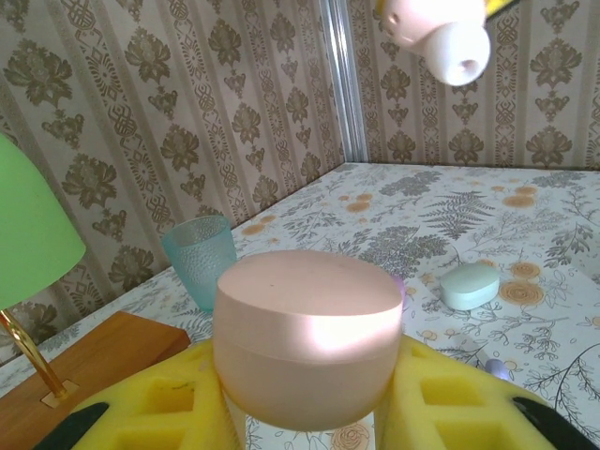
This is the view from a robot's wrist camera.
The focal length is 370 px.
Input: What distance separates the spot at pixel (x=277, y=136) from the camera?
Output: around 719 mm
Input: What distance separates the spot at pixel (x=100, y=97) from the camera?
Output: around 477 mm
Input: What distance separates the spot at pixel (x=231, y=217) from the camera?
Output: around 661 mm
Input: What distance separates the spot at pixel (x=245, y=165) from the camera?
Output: around 668 mm
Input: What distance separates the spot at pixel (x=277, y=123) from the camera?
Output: around 715 mm
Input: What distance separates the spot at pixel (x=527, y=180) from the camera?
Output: around 578 mm
